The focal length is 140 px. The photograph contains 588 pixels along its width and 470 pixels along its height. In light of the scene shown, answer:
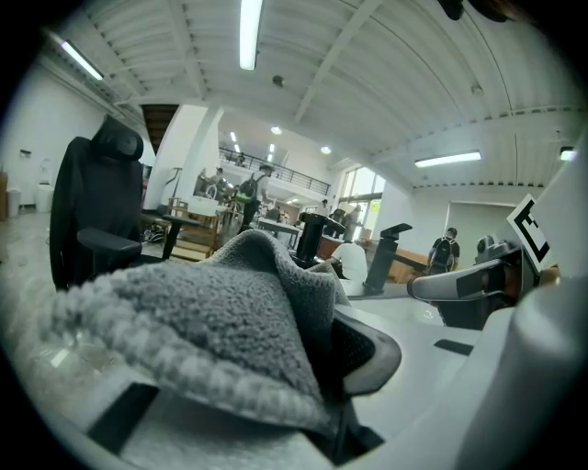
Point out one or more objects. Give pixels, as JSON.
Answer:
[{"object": "cloth", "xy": [212, 322]}]

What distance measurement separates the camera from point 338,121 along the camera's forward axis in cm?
210.3

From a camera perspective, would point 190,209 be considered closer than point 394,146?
Yes

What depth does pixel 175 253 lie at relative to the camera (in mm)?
1553

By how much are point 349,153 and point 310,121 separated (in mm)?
1071

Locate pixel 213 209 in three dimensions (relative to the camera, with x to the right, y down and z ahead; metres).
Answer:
(-1.166, -0.351, 1.698)

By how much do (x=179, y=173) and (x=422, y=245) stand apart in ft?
19.980

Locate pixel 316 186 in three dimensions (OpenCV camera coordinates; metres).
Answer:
(0.634, -1.835, 5.040)

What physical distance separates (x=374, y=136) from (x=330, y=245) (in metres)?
2.360

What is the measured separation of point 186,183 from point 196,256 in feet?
4.130

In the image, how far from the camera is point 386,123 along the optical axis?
173.5cm

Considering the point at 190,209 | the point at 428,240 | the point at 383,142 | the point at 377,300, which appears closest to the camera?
the point at 377,300

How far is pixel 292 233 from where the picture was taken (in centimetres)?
238.1

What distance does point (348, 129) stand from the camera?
225.8cm

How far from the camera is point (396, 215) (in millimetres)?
4036

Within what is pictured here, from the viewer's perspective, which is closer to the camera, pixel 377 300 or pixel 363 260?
pixel 377 300

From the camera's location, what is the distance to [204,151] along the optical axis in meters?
2.030

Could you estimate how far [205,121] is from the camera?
5.764 feet
